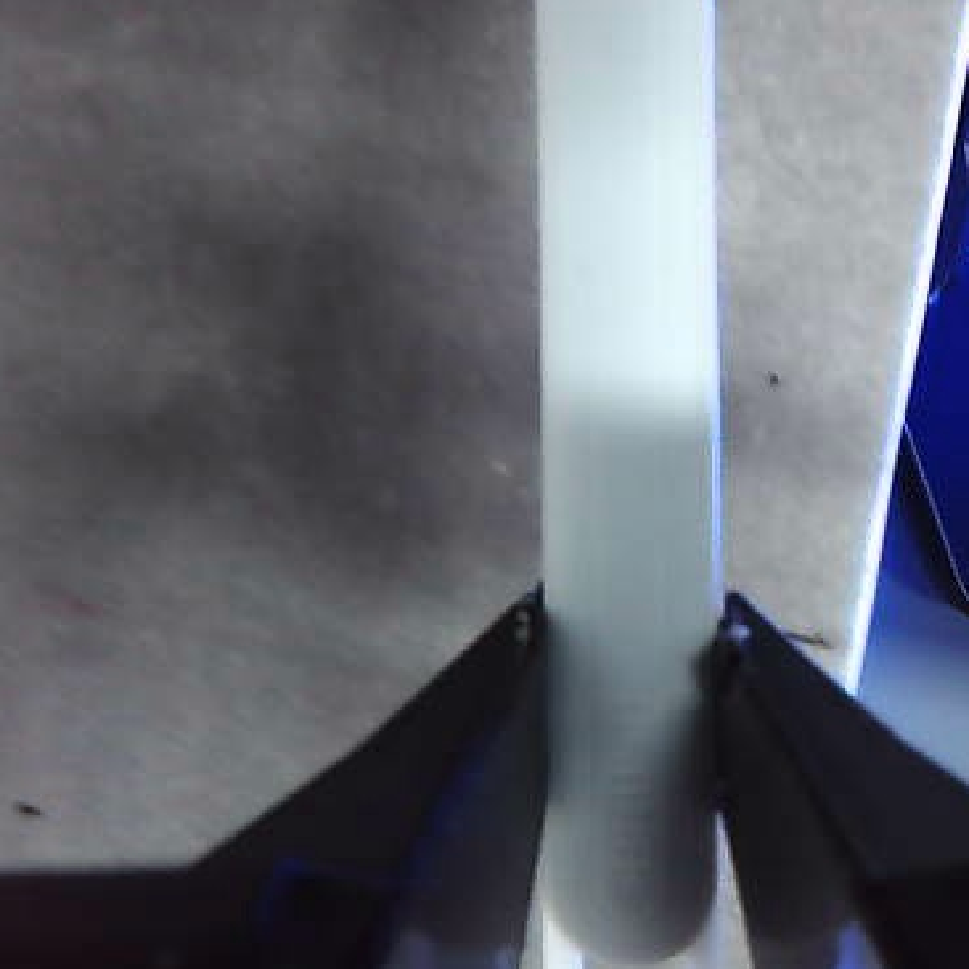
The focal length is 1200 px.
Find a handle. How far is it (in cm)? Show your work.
Position in the image: (618, 422)
Edges: (541, 360), (721, 358)
Size in pixels = sqrt((721 - 541)^2 + (360 - 358)^2) = 180 px
Real size ≈ 1.8 cm
Depth = focal length * real size / size in pixels = 1200 * 1.8 / 180 = 12.0 cm
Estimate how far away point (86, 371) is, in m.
0.233
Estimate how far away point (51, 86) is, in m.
0.229
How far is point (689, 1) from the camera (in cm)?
11.6
